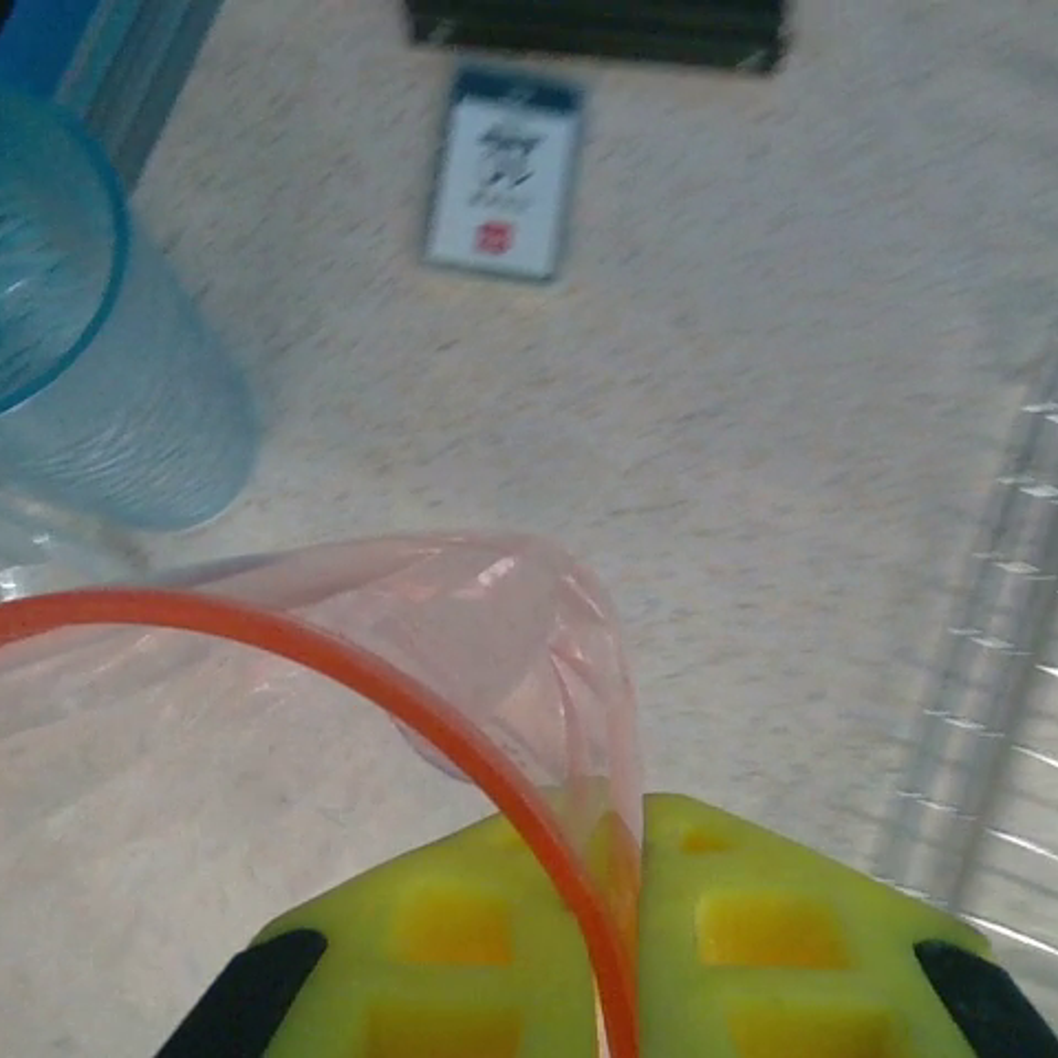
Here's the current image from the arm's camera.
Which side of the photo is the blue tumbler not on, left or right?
Right
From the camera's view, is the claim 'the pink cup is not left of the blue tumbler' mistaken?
No
